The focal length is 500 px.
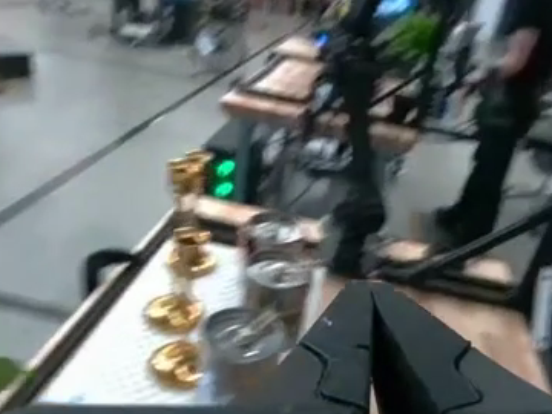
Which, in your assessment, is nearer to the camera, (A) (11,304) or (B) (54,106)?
(A) (11,304)

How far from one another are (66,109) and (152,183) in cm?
136.0

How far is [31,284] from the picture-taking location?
84.58 inches

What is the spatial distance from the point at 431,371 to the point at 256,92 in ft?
7.55

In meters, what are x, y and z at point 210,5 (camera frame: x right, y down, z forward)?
(-0.624, -1.978, 5.043)

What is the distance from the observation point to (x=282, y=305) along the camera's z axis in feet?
1.73

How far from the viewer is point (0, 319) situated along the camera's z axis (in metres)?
1.94

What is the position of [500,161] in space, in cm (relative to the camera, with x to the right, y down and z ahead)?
(98.4, -19.9, 209.6)

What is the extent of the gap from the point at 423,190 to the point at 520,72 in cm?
163.2

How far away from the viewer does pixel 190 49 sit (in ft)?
17.52

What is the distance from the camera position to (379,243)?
1061mm

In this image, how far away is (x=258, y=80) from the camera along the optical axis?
8.009 feet

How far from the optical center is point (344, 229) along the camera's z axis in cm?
99.0

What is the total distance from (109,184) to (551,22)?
7.991 ft

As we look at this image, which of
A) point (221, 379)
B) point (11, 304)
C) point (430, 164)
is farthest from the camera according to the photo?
point (430, 164)

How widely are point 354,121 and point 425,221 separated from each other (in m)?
2.24

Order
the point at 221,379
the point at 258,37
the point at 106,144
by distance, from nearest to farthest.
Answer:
1. the point at 221,379
2. the point at 106,144
3. the point at 258,37

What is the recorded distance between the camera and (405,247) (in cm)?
111.0

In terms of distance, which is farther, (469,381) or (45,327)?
(45,327)

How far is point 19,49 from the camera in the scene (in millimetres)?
4771

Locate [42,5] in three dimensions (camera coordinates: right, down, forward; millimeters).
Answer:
(-2456, -2131, 5585)

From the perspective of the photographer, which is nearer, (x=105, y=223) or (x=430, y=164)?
(x=105, y=223)

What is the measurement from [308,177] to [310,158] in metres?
0.13
